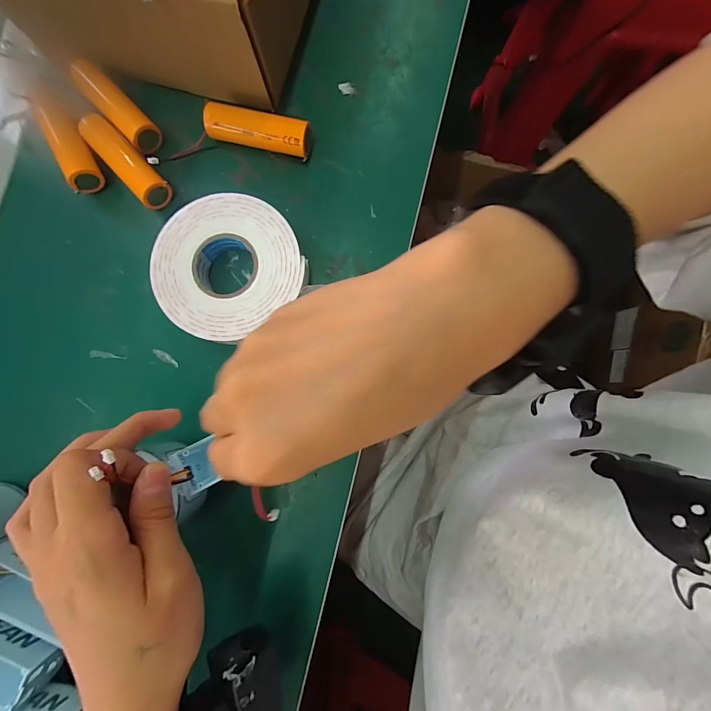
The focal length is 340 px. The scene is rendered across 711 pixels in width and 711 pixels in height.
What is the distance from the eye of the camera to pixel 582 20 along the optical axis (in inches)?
20.92

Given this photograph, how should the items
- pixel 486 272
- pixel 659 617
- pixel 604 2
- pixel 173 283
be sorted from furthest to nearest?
1. pixel 604 2
2. pixel 173 283
3. pixel 659 617
4. pixel 486 272

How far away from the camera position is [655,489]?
0.13 meters

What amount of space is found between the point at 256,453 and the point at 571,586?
153 millimetres

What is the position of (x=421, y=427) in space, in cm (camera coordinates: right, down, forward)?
(7.4, 8.1, 38.4)

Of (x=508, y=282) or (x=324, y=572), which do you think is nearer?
(x=508, y=282)

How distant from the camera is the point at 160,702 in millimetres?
141

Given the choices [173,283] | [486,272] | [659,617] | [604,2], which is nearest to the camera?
[486,272]

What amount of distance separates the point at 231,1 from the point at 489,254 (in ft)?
0.67

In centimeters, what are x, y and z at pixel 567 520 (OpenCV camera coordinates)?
(9.5, 7.4, 15.3)

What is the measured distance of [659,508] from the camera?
0.403 feet

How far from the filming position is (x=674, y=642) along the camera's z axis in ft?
0.39

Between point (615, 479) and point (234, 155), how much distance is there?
30.2cm

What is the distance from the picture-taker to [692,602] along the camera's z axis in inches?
4.60

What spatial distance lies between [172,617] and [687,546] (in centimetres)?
19.3

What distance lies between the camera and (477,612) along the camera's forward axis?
17.3 cm

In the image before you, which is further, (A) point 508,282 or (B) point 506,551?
(B) point 506,551

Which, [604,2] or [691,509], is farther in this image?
[604,2]

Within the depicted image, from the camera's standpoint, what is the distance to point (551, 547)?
159 millimetres

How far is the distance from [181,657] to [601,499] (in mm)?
190

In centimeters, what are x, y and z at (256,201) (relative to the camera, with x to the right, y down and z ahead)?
(-6.6, -10.3, 22.8)

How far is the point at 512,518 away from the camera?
176mm

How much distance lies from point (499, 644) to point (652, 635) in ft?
0.22
